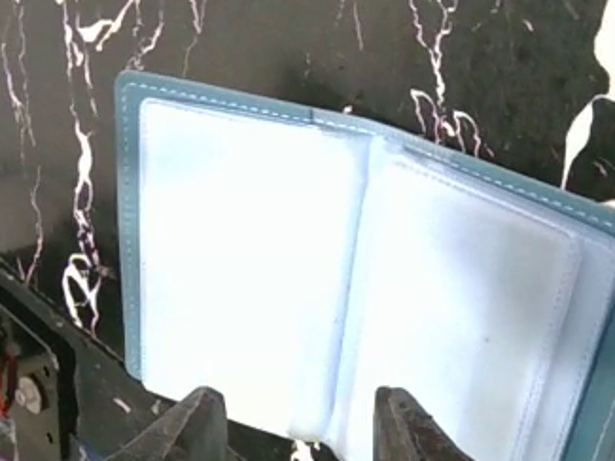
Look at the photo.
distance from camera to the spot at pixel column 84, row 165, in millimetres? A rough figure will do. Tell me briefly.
The depth is 323 mm.
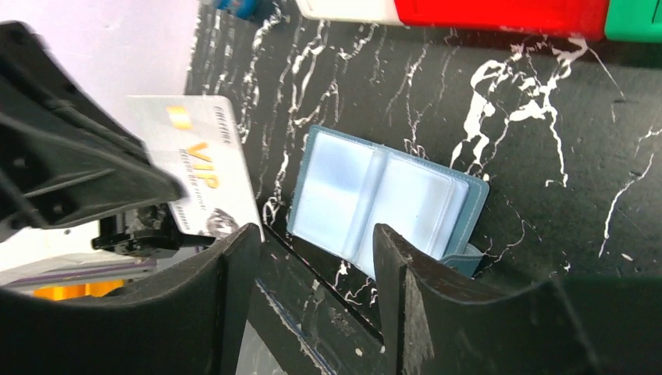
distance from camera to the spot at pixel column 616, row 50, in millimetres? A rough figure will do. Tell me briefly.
The depth is 169 mm.
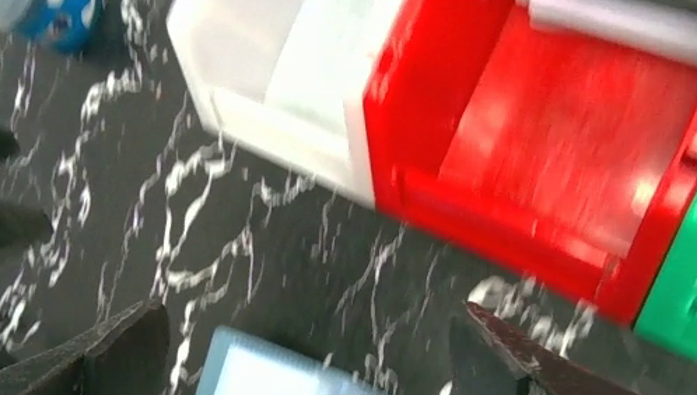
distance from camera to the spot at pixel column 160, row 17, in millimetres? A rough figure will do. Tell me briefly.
The depth is 421 mm.
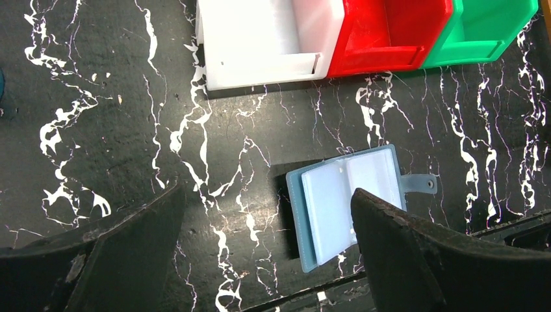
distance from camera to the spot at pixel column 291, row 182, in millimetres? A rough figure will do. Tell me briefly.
The depth is 274 mm.
